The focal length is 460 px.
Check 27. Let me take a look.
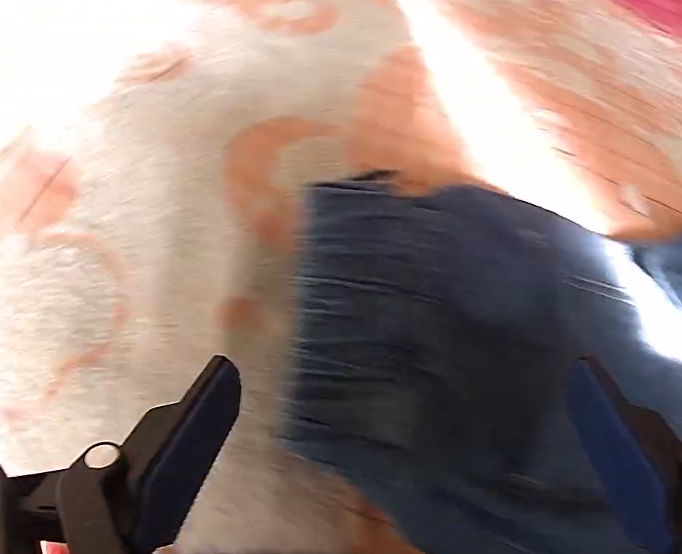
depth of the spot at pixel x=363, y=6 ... 13.1 inches
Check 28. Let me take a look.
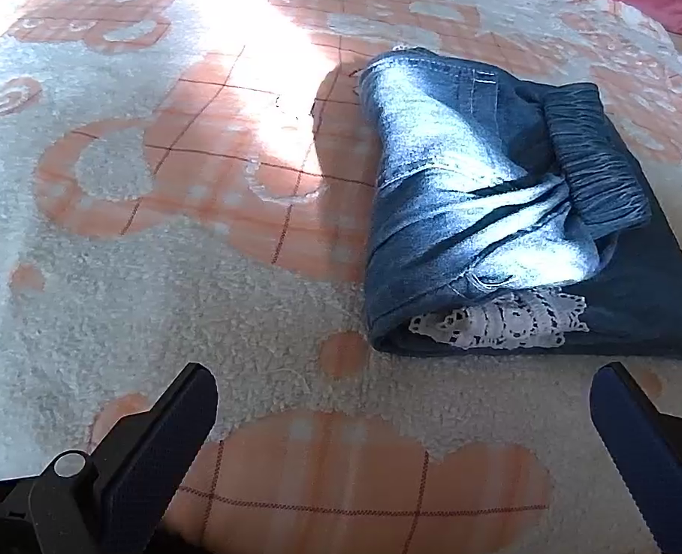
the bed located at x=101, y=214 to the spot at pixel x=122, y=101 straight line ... 4.4 inches
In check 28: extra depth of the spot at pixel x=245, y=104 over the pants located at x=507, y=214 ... 4.6 inches
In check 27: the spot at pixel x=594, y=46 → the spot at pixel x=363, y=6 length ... 11.0 inches
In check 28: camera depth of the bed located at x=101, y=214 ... 8.1 inches
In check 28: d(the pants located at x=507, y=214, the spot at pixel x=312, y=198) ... 4.1 inches
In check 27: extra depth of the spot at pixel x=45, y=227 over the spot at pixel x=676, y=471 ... 4.4 inches
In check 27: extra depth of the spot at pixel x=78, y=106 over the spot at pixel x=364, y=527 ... 2.7 inches
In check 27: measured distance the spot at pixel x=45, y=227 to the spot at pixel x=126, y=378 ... 3.1 inches
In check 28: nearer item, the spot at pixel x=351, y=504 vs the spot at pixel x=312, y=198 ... the spot at pixel x=351, y=504
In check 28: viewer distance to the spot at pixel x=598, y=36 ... 18.7 inches
